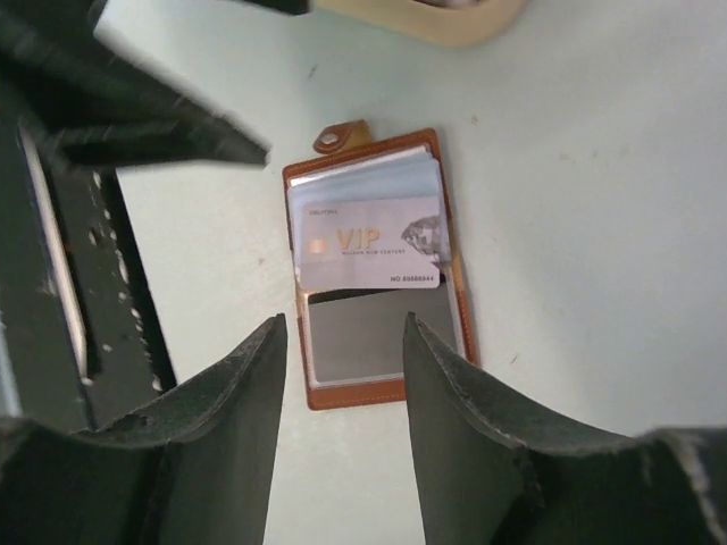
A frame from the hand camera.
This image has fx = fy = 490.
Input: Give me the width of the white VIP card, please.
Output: roughly 5.2cm
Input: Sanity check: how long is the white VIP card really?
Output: roughly 8.6cm
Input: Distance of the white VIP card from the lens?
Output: roughly 29.4cm
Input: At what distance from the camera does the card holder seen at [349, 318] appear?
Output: roughly 29.4cm
